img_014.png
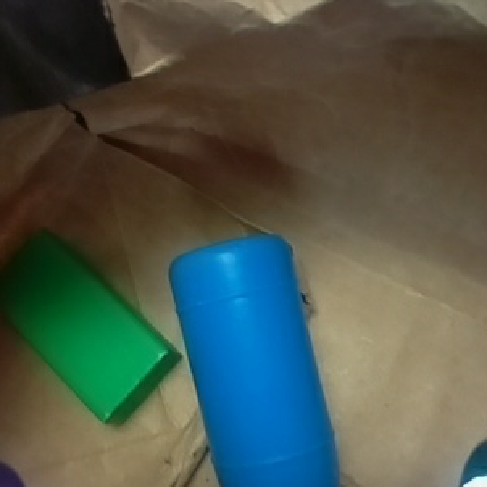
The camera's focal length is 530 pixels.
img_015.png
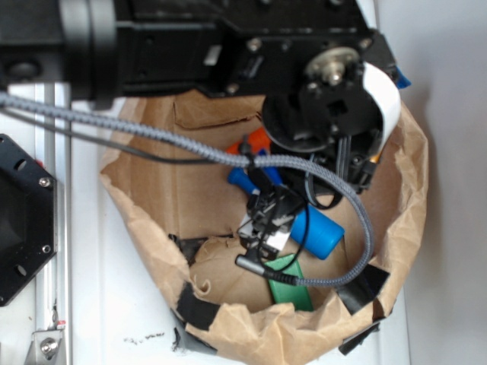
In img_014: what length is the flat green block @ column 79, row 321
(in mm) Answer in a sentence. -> That's around 63 mm.
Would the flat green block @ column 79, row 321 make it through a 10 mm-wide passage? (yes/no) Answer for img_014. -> No.
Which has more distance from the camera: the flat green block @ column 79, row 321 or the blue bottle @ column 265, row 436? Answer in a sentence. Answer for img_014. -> The flat green block is deeper.
